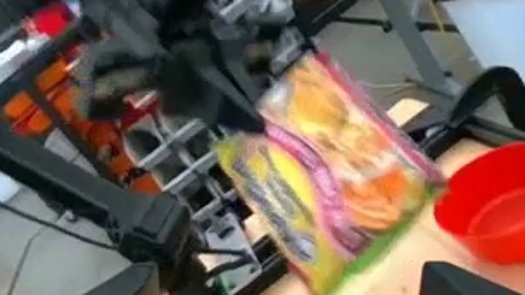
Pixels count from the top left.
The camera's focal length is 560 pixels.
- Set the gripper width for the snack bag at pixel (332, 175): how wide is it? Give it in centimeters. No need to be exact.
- Approximately 12 centimeters.
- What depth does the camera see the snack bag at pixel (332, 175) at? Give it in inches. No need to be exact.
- Approximately 14 inches.
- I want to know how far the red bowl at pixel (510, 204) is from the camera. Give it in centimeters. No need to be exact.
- Approximately 51 centimeters.
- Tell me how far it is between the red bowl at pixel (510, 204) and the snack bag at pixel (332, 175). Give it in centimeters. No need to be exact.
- Approximately 26 centimeters.
